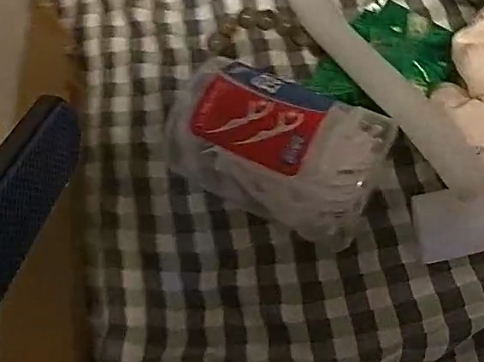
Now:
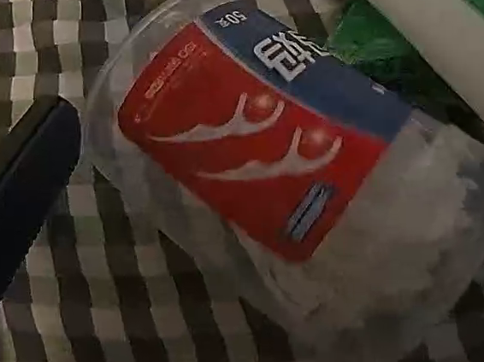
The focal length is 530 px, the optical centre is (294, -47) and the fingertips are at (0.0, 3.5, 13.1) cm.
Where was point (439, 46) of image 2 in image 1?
[370, 87]
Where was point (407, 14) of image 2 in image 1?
[353, 69]
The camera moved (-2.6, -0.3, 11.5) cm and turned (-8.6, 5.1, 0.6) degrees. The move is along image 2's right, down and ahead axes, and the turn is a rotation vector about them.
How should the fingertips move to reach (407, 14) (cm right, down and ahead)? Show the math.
Same point in image 1: (353, 69)
Lens distortion: small
Without the rotation = (353, 69) rotated by (8.6, -5.1, -0.6) degrees = (306, -13)
Shift in x = 306 - 407 = -101 px
Pixels from centre = 306 - 294 = 12 px
Depth = (focal length * move right - pixels from centre * move ahead) / shift = (530 * (-2.6) - 12 * 11.5) / (-101) = (-1378 - 138) / (-101) = -1516 / (-101) = 15.0 cm
Right of the camera = (x - centre x) * depth / focal length = (407 - 294) * 15.0 / 530 = 3.2 cm
Down from the camera = (y - centre y) * depth / focal length = (14 - (-47)) * 15.0 / 530 = 1.7 cm
From the fingertips = (right, down, depth) - fingertips = (3.2, 1.7, 15.0) - (0.0, 3.5, 13.1) = (3.2, -1.8, 1.9) cm
Between the fingers? no
